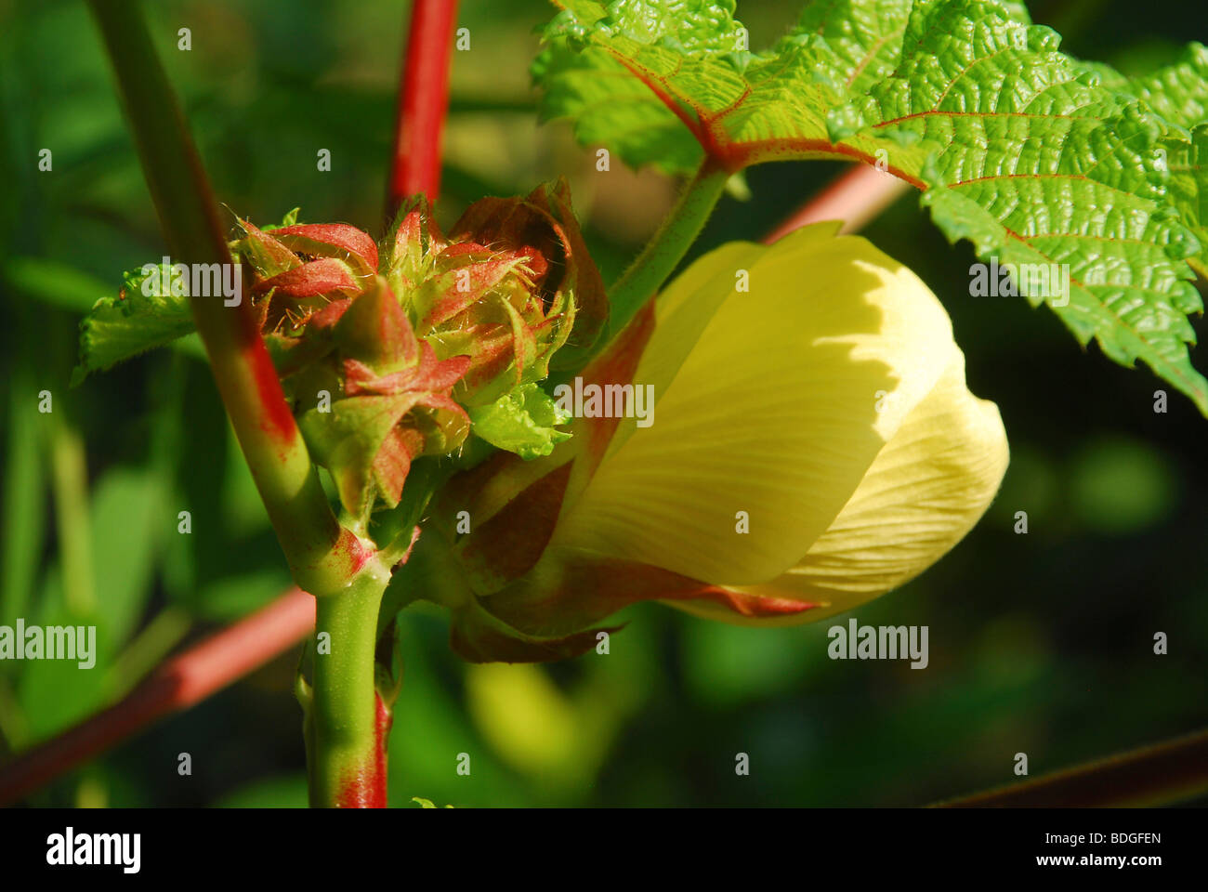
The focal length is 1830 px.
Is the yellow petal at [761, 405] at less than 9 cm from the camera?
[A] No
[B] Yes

A

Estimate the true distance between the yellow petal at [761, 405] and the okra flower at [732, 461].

0.7 cm

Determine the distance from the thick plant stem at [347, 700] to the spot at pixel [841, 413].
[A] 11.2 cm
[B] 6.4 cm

B

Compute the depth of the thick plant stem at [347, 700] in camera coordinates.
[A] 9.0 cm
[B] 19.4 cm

B

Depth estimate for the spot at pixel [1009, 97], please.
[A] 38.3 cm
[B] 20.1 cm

B

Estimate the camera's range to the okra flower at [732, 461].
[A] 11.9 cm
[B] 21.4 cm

B

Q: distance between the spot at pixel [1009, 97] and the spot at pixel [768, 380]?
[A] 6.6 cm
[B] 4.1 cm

B

